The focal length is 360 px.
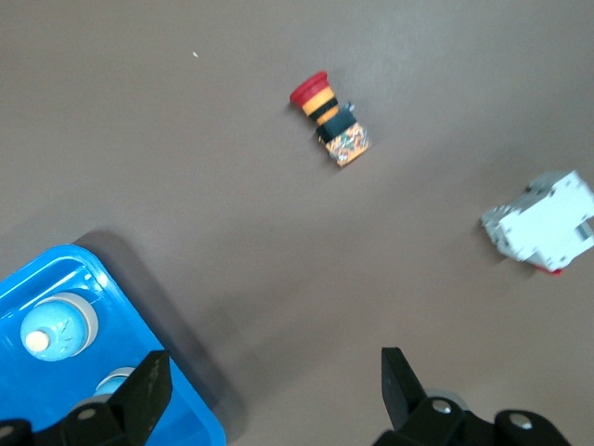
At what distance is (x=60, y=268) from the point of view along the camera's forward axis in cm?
34.4

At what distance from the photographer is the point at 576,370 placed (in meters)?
0.363

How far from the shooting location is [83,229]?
0.354 metres

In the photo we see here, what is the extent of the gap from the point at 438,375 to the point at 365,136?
25.4 centimetres

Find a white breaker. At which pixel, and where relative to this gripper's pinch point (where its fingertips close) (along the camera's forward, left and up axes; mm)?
(543,224), offset (143, -221, 60)

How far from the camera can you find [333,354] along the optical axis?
0.367 m

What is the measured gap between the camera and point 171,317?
366 millimetres

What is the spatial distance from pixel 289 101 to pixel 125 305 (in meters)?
0.242

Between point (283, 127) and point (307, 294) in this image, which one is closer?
point (283, 127)

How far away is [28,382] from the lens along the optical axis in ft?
1.236

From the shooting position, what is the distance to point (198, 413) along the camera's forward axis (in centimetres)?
34.6

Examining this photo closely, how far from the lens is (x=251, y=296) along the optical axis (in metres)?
0.360

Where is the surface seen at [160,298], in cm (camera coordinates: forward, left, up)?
(36.3, 14.1, -7.5)

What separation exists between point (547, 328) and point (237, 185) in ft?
1.114

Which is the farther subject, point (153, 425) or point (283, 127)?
point (283, 127)

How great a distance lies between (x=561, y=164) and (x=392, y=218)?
0.166 m

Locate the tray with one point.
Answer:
(121, 315)

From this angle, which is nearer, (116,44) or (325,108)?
(325,108)

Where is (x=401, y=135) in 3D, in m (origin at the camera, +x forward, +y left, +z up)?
(0.334, -0.095, 0.083)
